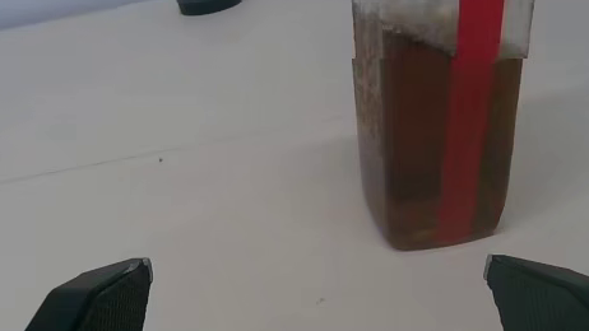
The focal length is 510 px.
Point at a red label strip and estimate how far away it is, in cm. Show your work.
Location: (463, 157)
Endpoints: (451, 80), (492, 83)
Span in the image = sqrt((492 - 451)^2 + (83 - 80)^2) = 41 px
Real span ≈ 1.2 cm
Depth = focal length * real span / span in the image = 510 * 1.2 / 41 = 14.9 cm
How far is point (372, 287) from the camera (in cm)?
16.8
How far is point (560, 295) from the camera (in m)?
0.08
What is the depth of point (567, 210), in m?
0.18
